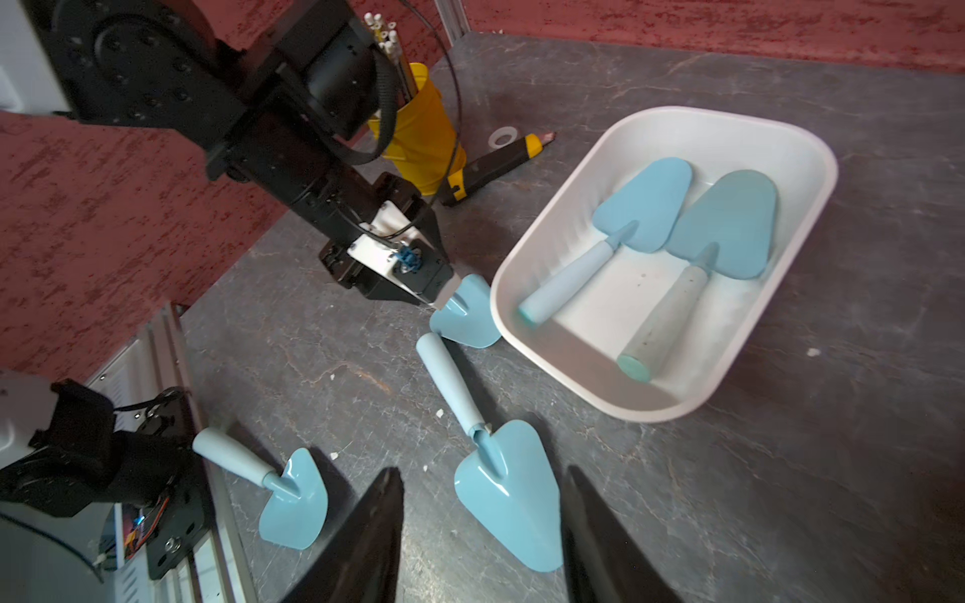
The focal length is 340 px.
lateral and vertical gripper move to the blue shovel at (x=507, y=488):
2 cm right, then 14 cm down
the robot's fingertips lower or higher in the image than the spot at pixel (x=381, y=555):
higher
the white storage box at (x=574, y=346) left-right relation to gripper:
right
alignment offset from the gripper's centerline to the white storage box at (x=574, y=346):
8 cm right, then 8 cm down
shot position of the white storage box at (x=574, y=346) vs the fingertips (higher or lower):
higher
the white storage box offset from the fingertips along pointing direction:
18 cm
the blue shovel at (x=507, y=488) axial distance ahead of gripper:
10 cm
